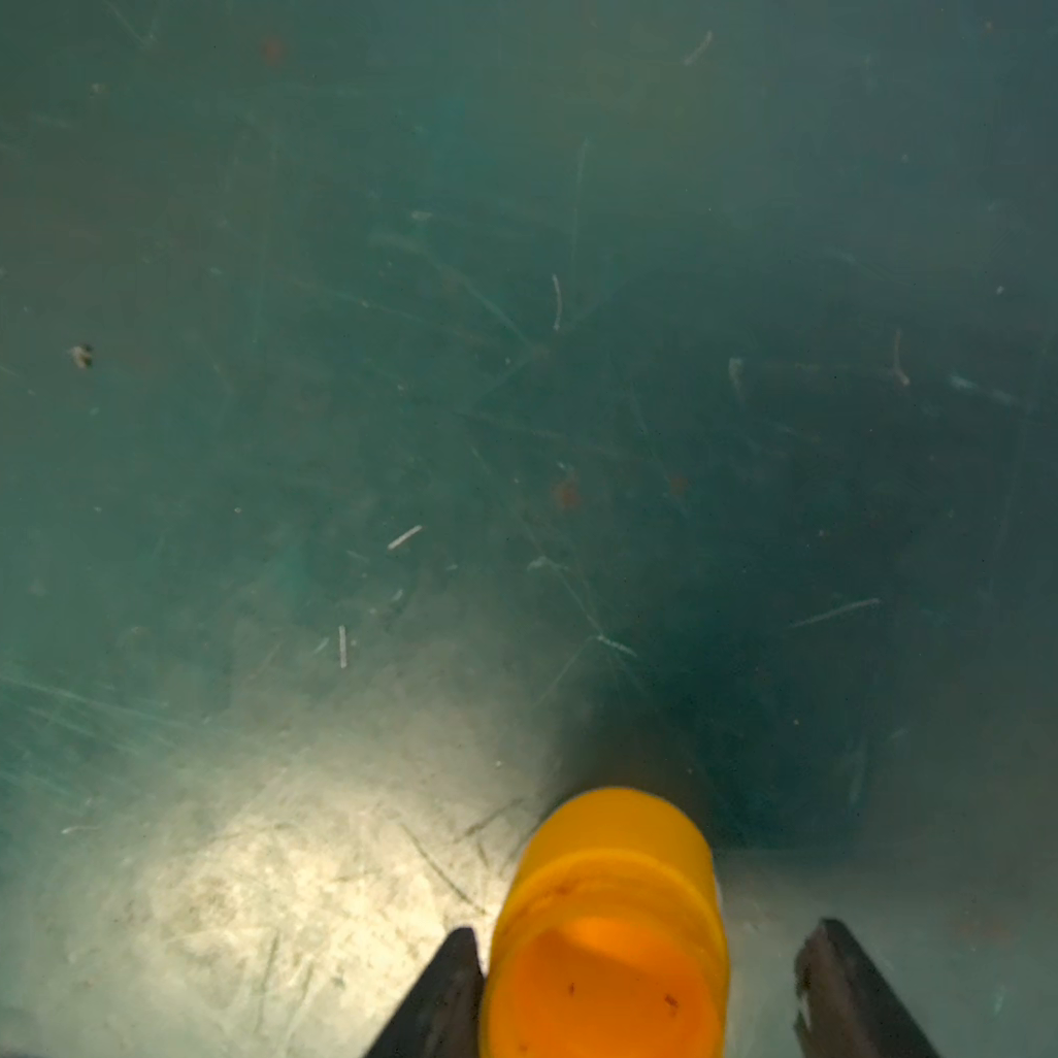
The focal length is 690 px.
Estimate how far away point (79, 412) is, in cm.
11.4
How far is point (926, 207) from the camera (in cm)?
10.7
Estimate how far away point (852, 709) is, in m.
0.114
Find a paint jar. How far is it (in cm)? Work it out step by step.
Position in the image: (605, 968)
Opposite edges: (489, 959), (728, 981)
Size in pixels = √((728 − 489)² + (981 − 959)²) = 240 px
True size ≈ 2.9 cm
Distance = focal length × true size ÷ size in pixels = 690 × 2.9 ÷ 240 = 8.3 cm
